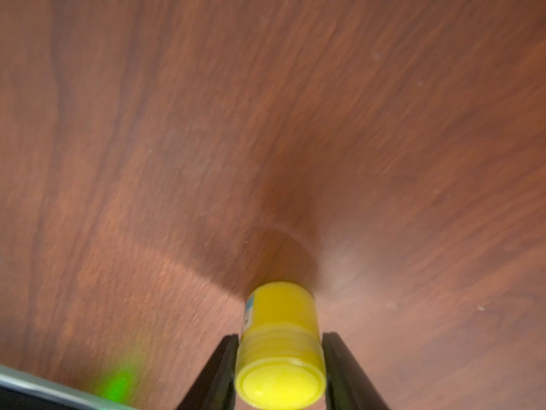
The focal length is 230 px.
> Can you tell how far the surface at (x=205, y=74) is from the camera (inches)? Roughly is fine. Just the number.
3
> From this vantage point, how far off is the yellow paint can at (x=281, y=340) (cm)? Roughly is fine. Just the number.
8
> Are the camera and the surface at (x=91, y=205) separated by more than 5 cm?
yes
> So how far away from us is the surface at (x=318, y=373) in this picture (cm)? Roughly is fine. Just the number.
8
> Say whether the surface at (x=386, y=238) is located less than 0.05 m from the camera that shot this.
no
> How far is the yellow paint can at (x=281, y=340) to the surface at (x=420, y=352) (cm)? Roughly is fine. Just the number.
10
